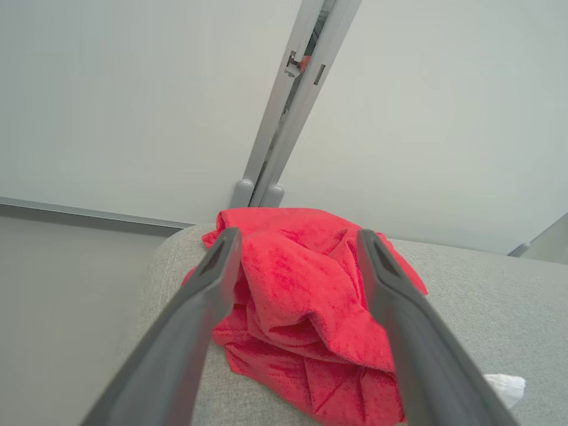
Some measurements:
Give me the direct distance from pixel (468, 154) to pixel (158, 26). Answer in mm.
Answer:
About 674mm.
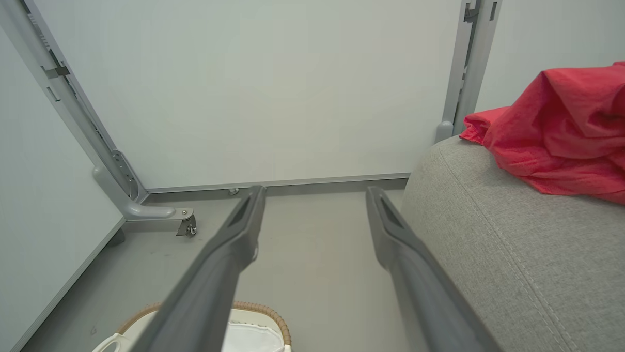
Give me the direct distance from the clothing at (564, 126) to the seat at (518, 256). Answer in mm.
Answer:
About 129mm.
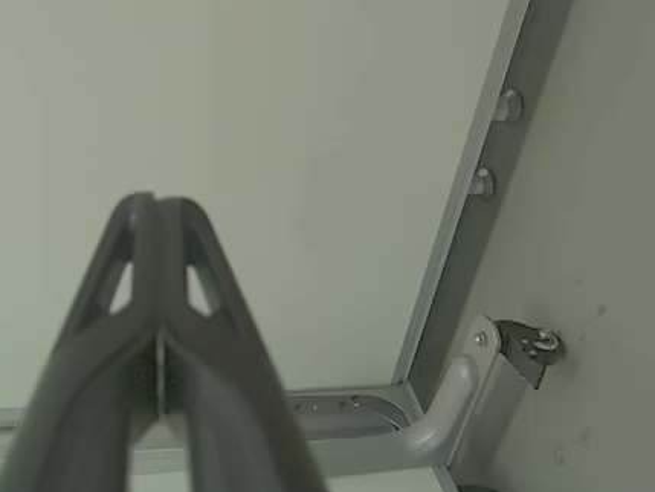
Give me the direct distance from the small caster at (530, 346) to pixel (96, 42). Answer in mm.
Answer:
About 520mm.
